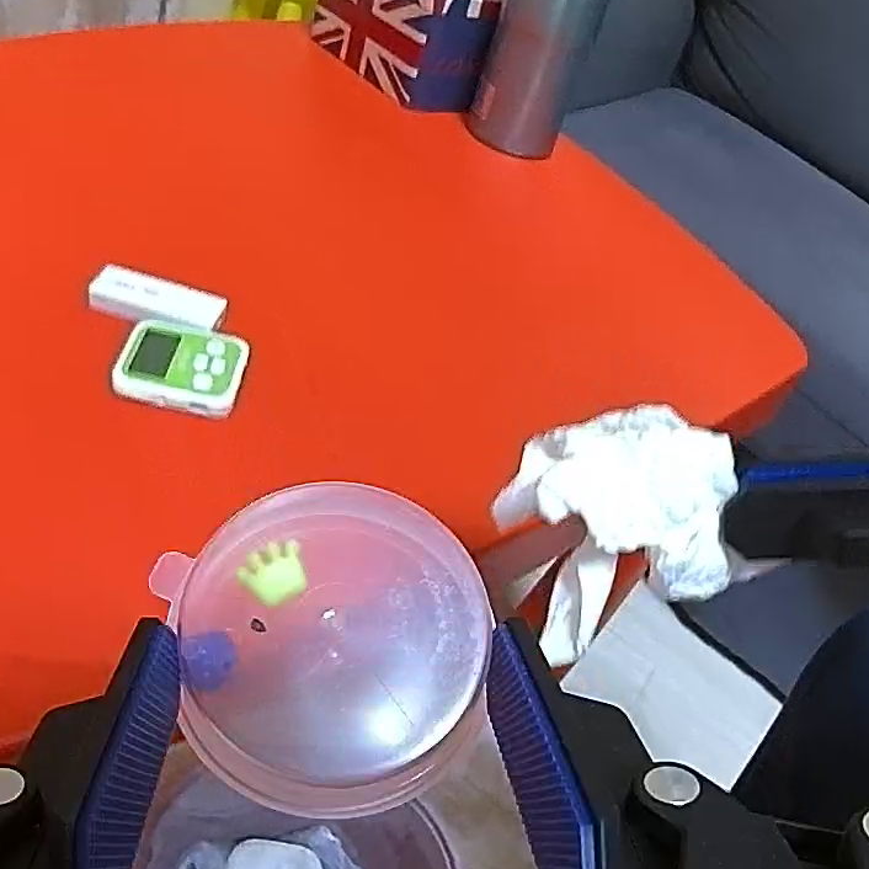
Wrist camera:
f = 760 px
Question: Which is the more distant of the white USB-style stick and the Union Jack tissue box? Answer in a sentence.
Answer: In terms of distance to the camera, between the white USB-style stick and the Union Jack tissue box the larger belongs to the Union Jack tissue box.

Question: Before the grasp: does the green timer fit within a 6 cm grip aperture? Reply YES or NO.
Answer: YES

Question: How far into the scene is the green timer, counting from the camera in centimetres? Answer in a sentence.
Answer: The distance between the camera and the green timer comes out to 28.0 cm.

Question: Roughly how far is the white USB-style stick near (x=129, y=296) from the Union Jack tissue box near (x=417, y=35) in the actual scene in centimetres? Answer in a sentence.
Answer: Between the white USB-style stick near (x=129, y=296) and the Union Jack tissue box near (x=417, y=35), the distance is 31.8 cm.

